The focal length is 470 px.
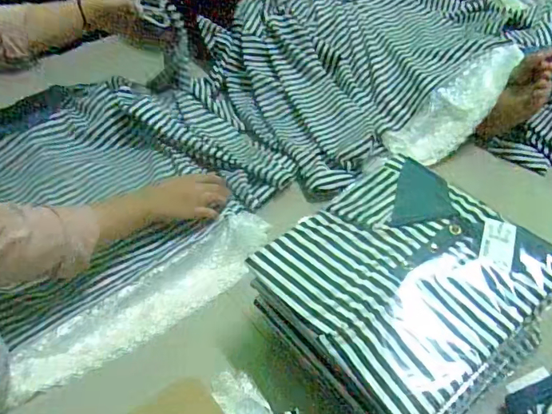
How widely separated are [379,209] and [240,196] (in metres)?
0.324

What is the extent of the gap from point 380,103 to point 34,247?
0.648 m

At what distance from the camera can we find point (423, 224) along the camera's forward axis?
54.6 cm

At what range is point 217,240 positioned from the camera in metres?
0.757

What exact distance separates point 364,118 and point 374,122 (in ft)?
0.088

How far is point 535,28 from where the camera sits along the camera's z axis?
39.54 inches

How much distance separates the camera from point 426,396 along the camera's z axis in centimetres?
43.0

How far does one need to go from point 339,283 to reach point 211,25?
79.9 cm

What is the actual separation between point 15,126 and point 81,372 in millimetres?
521

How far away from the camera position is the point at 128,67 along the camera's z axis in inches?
55.01

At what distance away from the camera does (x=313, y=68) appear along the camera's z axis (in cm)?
96.0

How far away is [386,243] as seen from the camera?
536 mm

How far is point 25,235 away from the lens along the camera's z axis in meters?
0.565

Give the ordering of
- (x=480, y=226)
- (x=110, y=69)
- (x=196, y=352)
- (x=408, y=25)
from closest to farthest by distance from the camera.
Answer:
(x=480, y=226), (x=196, y=352), (x=408, y=25), (x=110, y=69)

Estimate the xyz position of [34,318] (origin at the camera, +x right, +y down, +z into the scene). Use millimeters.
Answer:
(-324, 151, 657)

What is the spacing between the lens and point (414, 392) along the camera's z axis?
17.09 inches

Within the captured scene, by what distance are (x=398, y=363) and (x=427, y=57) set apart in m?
0.678

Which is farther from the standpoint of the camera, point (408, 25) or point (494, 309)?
point (408, 25)

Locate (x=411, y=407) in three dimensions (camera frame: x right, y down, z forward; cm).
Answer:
(12.7, 18.8, 42.7)

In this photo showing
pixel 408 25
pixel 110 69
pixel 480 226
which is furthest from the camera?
pixel 110 69

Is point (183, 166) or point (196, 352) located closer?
point (196, 352)

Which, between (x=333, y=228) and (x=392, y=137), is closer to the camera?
(x=333, y=228)

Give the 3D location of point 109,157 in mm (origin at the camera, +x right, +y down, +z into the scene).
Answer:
(-304, -90, 896)
